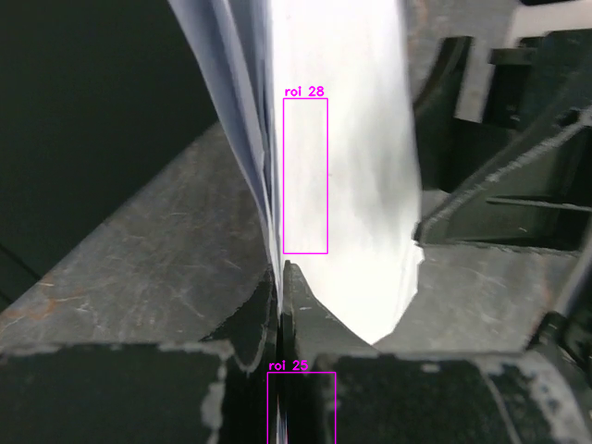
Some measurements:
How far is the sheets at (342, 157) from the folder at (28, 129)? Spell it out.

Twenty-one centimetres

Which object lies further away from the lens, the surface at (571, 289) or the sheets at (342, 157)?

The surface at (571, 289)

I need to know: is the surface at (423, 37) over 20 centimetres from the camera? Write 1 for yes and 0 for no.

1

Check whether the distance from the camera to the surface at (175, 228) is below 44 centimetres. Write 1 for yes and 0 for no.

1

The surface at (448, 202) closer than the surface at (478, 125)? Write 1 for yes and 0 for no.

1

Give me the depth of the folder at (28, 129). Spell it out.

Twenty-seven centimetres

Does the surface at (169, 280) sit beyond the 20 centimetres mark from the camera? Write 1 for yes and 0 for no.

1

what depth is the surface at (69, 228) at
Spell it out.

Twenty-six centimetres

